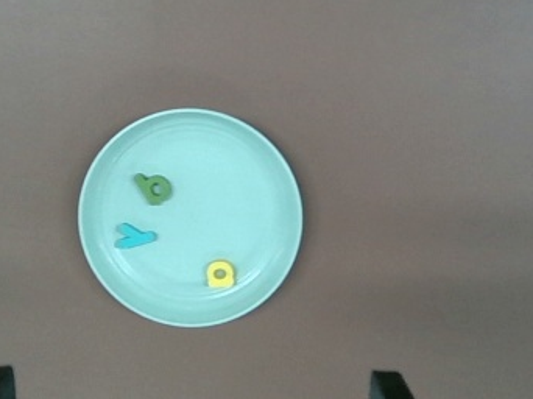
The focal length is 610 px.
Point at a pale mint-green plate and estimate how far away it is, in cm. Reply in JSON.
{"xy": [231, 209], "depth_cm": 55.3}
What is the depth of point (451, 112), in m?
0.541
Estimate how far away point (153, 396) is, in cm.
58.6
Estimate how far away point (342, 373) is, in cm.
57.8
